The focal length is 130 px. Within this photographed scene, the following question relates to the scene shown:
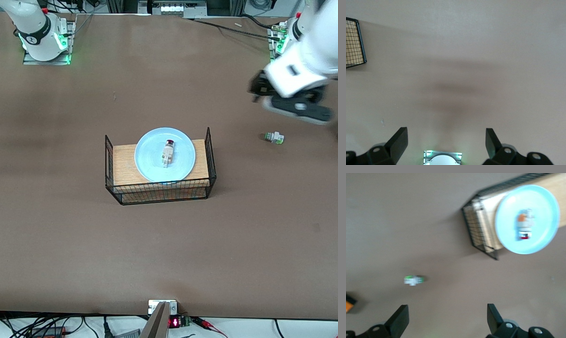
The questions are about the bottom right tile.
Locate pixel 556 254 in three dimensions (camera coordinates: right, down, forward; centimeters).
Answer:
(45.6, -1.1, 60.3)

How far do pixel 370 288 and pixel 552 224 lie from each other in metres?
0.688

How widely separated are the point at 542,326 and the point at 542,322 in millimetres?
26

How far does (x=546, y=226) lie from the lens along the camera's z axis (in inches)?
15.43

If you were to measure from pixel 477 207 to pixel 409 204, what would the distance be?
27.5cm

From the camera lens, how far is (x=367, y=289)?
1.770 ft

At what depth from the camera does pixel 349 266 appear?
1.680 ft

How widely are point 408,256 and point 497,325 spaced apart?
18.78 inches

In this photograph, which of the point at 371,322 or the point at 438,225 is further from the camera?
the point at 371,322

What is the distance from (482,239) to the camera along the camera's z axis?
1.248 ft

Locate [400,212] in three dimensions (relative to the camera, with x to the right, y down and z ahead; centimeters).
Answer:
(-21.0, -16.3, 48.8)

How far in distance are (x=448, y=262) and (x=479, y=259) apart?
0.132 m

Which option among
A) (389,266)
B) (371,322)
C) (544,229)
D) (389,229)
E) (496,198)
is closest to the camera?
(496,198)

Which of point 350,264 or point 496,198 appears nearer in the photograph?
point 496,198

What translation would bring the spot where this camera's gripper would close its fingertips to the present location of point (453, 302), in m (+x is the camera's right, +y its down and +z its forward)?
(-0.006, 0.143, 0.433)

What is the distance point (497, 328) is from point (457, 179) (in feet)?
1.660

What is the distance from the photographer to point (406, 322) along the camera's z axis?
145mm

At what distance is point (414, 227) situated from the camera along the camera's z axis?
50.6 centimetres

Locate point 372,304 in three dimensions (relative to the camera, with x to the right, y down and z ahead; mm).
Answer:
(-359, 199, 556)

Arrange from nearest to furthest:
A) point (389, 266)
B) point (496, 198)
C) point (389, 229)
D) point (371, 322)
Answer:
point (496, 198) → point (389, 229) → point (389, 266) → point (371, 322)

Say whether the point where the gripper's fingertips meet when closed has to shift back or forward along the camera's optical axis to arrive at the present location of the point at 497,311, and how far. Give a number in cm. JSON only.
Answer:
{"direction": "back", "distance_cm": 3.5}

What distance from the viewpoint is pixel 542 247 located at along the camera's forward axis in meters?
0.392

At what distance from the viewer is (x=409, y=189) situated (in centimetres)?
47.3

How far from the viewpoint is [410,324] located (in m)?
0.599

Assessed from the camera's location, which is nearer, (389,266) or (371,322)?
(389,266)

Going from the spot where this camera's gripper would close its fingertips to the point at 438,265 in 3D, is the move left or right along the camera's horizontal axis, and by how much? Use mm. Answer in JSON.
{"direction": "left", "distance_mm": 67}

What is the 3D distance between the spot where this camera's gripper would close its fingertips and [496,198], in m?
0.309
